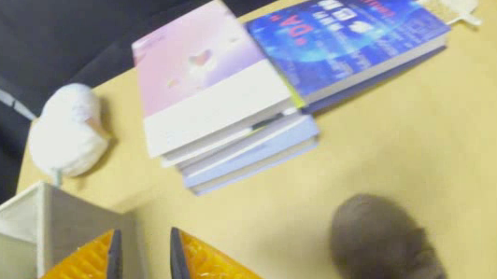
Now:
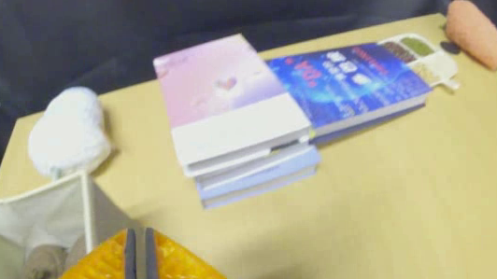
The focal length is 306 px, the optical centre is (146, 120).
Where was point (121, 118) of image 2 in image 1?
[118, 107]
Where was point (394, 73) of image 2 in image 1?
[402, 14]
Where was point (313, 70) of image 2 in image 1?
[302, 24]
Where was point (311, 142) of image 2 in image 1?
[304, 111]
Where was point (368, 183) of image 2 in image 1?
[381, 153]
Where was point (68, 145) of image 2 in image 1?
[64, 144]
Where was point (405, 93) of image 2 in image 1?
[417, 37]
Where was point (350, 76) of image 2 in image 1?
[347, 25]
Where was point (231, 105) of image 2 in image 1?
[204, 83]
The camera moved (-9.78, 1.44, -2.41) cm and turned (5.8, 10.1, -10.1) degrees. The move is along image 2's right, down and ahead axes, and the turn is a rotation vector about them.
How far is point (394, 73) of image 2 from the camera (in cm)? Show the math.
Same point in image 1: (402, 14)
Lens distortion: too large to triangulate
Depth by eye ≈ 38.1 cm
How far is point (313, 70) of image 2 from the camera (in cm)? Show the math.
Same point in image 1: (302, 24)
Lens distortion: too large to triangulate
Depth by eye ≈ 42.4 cm
